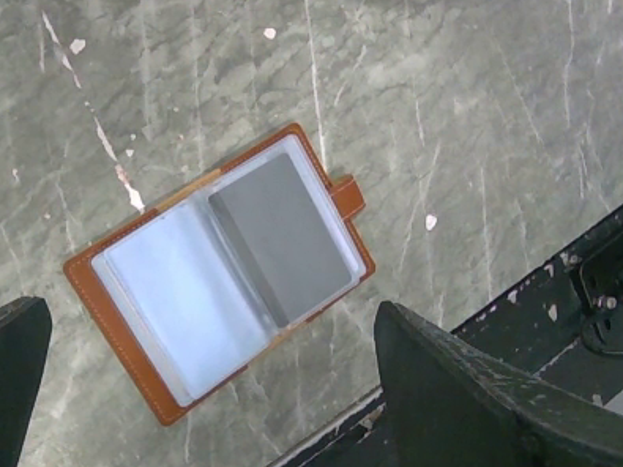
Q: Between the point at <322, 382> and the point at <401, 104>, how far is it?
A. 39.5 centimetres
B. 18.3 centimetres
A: B
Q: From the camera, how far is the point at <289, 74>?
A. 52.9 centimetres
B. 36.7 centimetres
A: B
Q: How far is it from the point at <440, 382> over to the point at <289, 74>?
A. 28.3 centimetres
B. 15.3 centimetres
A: A
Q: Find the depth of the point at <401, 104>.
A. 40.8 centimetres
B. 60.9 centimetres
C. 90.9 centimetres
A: A
